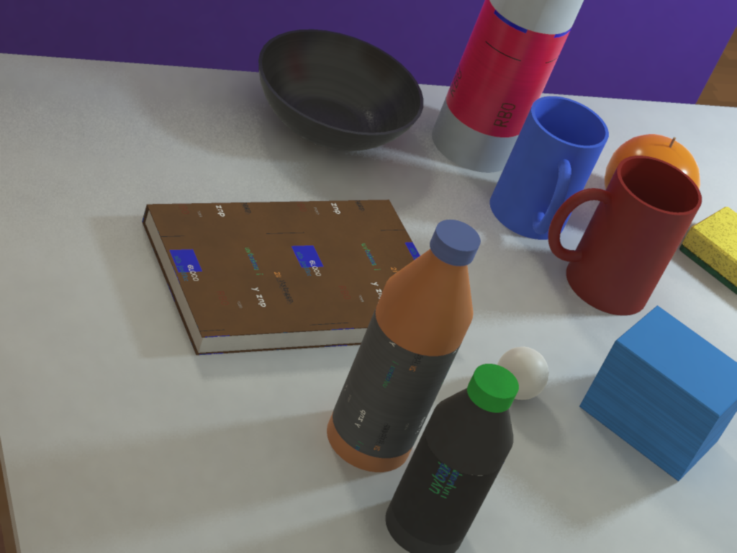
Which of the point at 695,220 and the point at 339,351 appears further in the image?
the point at 695,220

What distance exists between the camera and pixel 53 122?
1.33 m

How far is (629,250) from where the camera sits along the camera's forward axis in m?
1.33

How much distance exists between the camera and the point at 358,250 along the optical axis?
1300 millimetres

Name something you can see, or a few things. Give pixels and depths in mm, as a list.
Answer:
- mug [548,164]: 1365 mm
- bottle [454,464]: 1053 mm

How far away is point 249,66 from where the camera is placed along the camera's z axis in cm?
170.0

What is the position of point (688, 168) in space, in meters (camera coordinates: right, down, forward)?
(0.276, -0.093, 1.435)

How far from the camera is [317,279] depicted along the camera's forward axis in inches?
49.59

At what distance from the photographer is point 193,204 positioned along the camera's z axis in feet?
4.20

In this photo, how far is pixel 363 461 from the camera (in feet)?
3.77

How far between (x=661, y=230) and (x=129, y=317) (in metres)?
0.42

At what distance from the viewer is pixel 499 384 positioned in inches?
40.88

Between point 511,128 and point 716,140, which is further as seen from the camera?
point 716,140

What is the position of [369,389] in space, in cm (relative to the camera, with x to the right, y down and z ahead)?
(0.1, 7.5, 111.2)

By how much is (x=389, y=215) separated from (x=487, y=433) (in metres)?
0.34

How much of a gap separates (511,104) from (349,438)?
0.40m

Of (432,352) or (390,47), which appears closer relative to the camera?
(432,352)

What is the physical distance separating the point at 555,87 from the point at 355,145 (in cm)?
52.0
